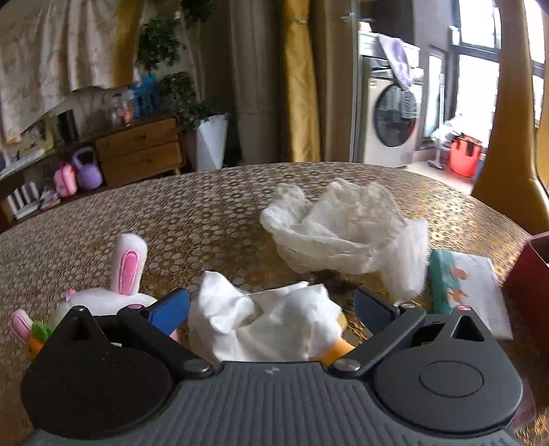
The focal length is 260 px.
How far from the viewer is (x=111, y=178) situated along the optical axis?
1.27 metres

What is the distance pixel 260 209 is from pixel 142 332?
28.9 cm

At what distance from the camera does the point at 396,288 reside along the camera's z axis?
205 millimetres

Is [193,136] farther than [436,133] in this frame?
No

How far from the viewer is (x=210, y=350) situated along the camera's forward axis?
0.433 feet

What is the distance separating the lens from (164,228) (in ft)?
1.07

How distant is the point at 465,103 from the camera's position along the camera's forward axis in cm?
176.4

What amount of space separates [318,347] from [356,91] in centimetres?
145.1

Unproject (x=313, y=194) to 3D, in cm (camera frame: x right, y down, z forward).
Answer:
(6.2, -5.0, 38.2)

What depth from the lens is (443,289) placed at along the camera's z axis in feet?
0.62

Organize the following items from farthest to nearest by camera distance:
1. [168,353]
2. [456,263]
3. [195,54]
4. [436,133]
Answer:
[436,133] > [195,54] > [456,263] > [168,353]

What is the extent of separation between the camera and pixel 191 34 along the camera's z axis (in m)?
1.17

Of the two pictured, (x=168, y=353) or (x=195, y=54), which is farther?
(x=195, y=54)

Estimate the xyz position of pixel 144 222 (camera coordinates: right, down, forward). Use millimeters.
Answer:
(-186, -8, 342)

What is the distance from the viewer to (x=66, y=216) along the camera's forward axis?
1.242ft

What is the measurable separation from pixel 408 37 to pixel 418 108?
59.4 centimetres

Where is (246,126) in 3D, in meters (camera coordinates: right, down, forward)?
(-0.157, -0.628, 1.507)

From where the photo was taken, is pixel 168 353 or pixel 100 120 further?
pixel 100 120

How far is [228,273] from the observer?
252mm

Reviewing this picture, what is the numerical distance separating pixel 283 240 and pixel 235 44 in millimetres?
1468

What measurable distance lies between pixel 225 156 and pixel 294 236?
60.49 inches

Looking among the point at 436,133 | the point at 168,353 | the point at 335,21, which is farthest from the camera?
the point at 436,133

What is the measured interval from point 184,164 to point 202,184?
115.6 centimetres
